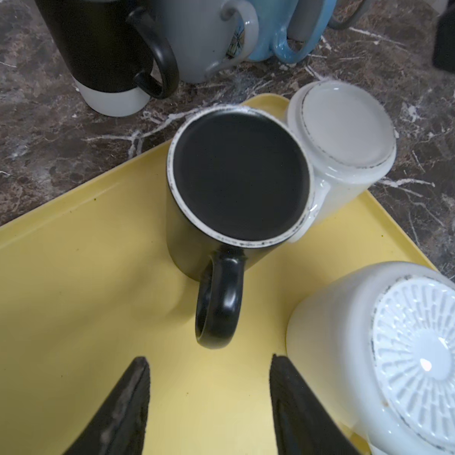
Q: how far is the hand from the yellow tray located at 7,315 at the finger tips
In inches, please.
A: Approx. 6.5 inches.
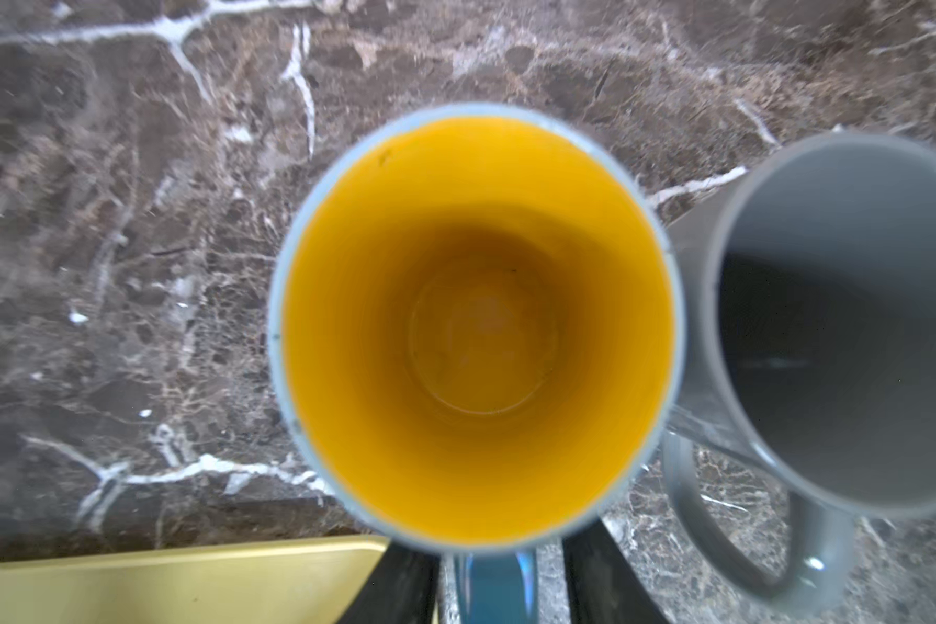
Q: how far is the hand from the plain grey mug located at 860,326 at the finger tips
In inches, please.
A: Approx. 5.0 inches.
